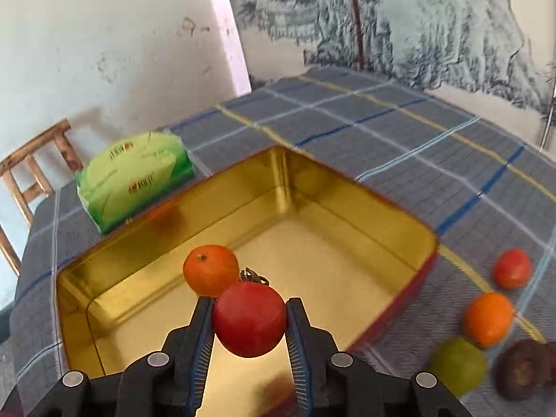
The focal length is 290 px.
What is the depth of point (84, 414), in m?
0.055
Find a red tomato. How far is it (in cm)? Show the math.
Location: (250, 319)
Endpoints: (212, 319), (286, 319)
Size in pixels = 286 − 212 = 74 px
Physical size ≈ 2.9 cm
Distance = focal length × physical size / size in pixels = 290 × 2.9 / 74 = 11.4 cm
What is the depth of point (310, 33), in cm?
65.6
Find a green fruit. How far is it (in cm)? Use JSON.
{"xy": [457, 361], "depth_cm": 11.4}
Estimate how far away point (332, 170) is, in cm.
22.0
